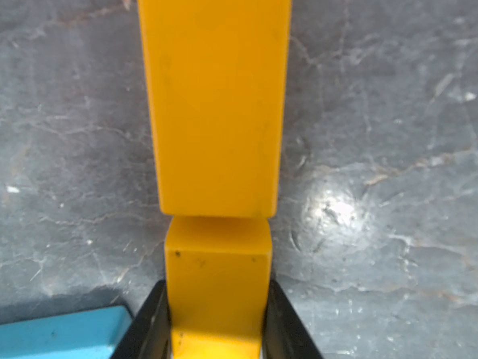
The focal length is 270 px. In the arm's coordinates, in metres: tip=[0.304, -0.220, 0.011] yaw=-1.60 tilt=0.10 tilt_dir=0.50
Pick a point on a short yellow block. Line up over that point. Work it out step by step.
Short yellow block: pixel (217, 286)
Spot straight below the gripper: (216, 296)
Gap right in the image ≈ 0.001 m
Gap up in the image ≈ 0.018 m
Image right, in the arm's axes = (cos(yaw), sin(yaw)) = (cos(-1.60), sin(-1.60)) = (-0.029, -1.000)
Image up, in the arm's axes = (-sin(yaw), cos(yaw)) = (1.000, -0.029)
Move = gap right × image right + gap up × image up = 0.001 × (-0.029, -1.000) + 0.018 × (1.000, -0.029) = (0.018, -0.002) m
Goal = tip + move = (0.304, -0.220) + (0.018, -0.002) = (0.322, -0.222) m
Distance to move = √(0.018² + (-0.002)²) = 0.018 m
Lined up before moving (within 0.02 m)? 0.018 < 0.02, so yes
